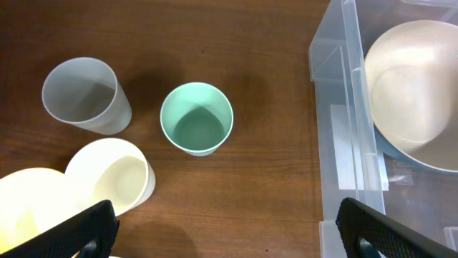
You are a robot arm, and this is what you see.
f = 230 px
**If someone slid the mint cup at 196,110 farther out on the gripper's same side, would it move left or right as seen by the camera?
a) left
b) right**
a

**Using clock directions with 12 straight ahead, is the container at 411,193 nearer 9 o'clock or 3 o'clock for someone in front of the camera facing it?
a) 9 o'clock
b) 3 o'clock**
a

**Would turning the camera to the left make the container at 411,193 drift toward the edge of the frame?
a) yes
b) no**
a

